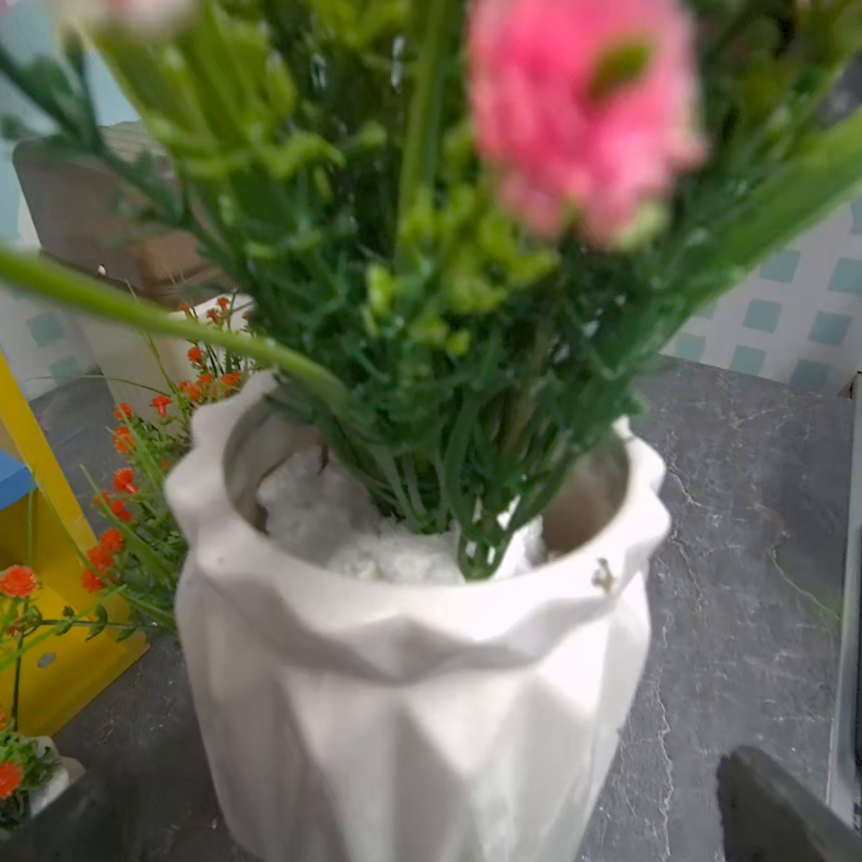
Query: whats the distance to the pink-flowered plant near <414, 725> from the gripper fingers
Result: 3.0 centimeters
